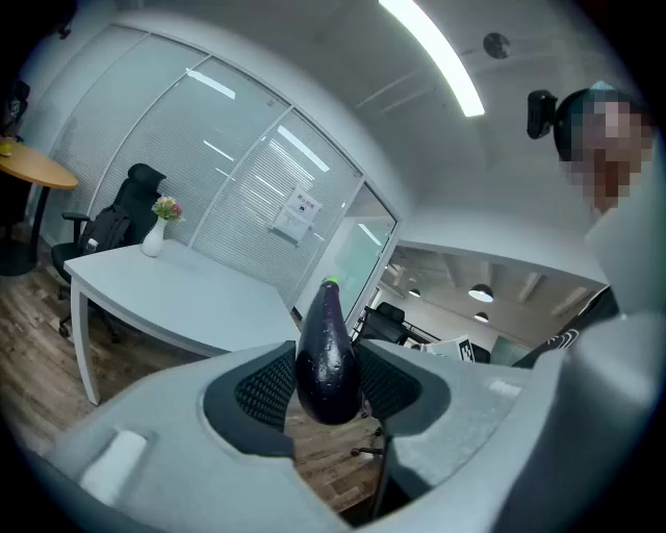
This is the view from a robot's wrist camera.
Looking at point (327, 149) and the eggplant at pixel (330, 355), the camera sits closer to the eggplant at pixel (330, 355).
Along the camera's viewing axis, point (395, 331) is 168 centimetres out.
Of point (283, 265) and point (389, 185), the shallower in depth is point (283, 265).
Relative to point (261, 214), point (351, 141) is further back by 28 centimetres.
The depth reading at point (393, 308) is 179 centimetres.
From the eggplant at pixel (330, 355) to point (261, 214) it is 146 centimetres.
